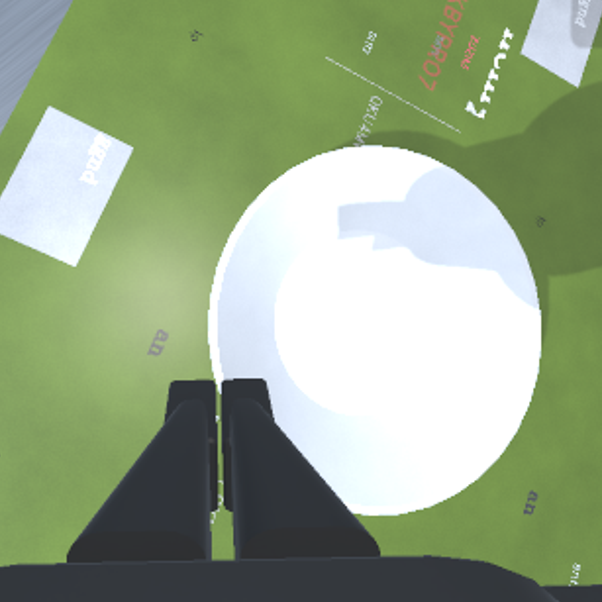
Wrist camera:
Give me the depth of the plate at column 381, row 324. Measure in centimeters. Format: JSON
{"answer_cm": 21.1}
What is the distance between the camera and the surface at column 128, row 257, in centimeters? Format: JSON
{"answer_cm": 17.2}
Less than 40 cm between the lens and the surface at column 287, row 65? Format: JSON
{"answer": true}
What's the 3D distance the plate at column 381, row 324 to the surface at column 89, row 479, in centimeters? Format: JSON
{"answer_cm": 13.4}
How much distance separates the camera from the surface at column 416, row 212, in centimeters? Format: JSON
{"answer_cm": 20.8}
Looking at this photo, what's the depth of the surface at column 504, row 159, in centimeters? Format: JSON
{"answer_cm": 24.1}
